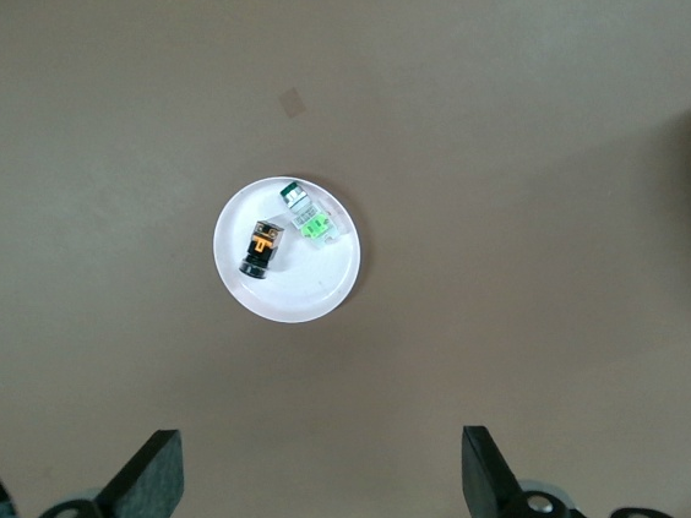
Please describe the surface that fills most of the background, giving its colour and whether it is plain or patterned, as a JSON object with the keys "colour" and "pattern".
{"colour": "greyish beige", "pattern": "plain"}

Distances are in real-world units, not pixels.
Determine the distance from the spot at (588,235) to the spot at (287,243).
Roughly 36.2 cm

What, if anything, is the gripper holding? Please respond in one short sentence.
The gripper is not holding anything.

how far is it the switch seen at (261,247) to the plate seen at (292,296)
Roughly 8.5 cm

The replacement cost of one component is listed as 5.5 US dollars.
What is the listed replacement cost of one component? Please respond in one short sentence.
The listed replacement cost is 5.5 US dollars.

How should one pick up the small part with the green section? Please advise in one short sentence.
It should be grasped gently by its opposite sides and lifted straight up, without pressing on the green section.

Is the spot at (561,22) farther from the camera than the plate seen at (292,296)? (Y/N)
N

